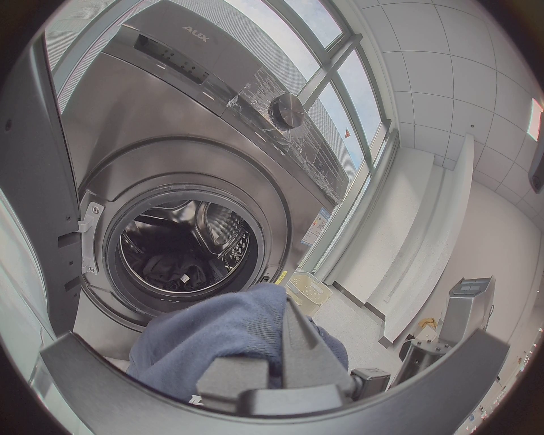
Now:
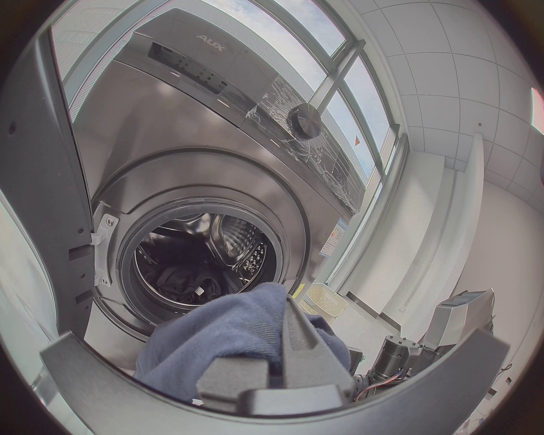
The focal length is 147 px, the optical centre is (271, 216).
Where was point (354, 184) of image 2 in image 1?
[337, 174]
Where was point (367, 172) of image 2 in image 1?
[356, 165]
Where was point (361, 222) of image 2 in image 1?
[348, 213]
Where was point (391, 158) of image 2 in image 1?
[381, 152]
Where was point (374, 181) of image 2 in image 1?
[362, 174]
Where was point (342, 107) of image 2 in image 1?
[334, 99]
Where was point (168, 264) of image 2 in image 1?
[154, 253]
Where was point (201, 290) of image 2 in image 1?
[187, 278]
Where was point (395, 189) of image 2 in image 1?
[383, 183]
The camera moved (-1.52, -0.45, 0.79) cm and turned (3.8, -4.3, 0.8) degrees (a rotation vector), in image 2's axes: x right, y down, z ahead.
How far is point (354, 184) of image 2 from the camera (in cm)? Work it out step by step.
In image 1: (337, 174)
Lens distortion: too large to triangulate
Depth ≈ 33.8 cm
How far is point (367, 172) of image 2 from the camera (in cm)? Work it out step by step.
In image 1: (356, 165)
Lens distortion: too large to triangulate
Depth ≈ 175.9 cm
